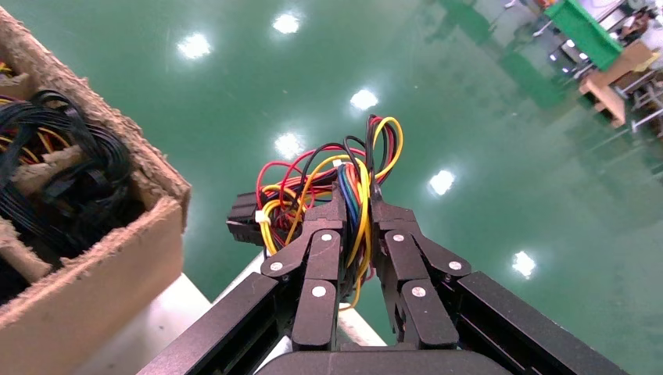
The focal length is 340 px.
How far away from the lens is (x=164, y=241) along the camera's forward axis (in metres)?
0.296

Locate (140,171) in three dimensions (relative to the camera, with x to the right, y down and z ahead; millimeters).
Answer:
(-167, -17, 292)

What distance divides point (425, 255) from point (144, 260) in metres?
0.262

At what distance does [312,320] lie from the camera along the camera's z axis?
0.080 meters

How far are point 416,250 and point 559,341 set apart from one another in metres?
0.043

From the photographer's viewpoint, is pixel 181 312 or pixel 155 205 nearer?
pixel 155 205

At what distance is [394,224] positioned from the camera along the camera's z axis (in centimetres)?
12.5

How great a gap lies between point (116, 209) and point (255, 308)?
0.267 metres

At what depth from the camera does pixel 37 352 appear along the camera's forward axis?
242mm

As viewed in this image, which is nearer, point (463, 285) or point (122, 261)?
point (463, 285)

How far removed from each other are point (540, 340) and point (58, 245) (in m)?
0.329

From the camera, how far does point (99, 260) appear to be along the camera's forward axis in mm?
232

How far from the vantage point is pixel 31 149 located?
27.0cm

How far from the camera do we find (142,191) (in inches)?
11.61

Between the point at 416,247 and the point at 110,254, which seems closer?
the point at 416,247

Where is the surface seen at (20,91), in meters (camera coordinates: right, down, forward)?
(-0.266, -0.085, 0.288)

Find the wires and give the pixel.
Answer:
(328,183)

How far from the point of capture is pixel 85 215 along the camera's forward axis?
27.9 centimetres
